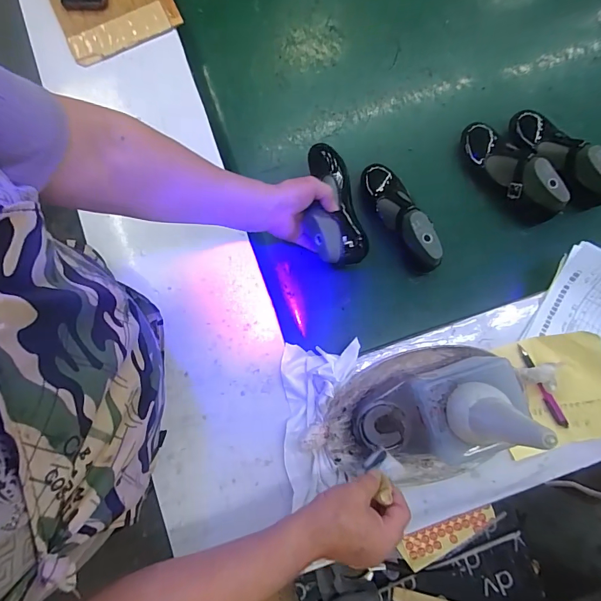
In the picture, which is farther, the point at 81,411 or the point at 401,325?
the point at 401,325

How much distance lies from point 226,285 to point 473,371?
0.368 m

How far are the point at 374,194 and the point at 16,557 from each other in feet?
1.933

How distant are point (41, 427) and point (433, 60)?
2.683 feet

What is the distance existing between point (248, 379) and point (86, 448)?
1.109 feet

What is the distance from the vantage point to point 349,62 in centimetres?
74.1

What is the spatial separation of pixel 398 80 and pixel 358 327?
0.454 meters

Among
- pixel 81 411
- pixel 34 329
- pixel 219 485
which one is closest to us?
pixel 34 329

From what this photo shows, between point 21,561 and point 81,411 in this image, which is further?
point 81,411

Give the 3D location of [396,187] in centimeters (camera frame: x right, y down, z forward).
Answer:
(15.6, -18.4, 65.2)

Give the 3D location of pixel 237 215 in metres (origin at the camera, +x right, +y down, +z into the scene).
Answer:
(-0.082, -0.110, 0.519)

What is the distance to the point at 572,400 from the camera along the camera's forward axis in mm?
573

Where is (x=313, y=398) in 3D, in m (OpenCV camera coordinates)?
(0.019, 0.143, 0.586)

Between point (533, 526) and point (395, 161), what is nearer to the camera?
point (395, 161)

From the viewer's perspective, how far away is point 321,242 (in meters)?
0.605

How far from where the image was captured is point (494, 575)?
2.178 ft

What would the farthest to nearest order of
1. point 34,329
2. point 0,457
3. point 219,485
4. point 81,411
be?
point 219,485, point 81,411, point 34,329, point 0,457

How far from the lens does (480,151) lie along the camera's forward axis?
2.224 feet

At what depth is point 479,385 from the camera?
45.7 cm

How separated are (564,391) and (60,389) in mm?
626

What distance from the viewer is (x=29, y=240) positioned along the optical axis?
0.755 feet

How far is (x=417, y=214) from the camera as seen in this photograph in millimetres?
600

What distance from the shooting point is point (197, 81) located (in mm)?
766
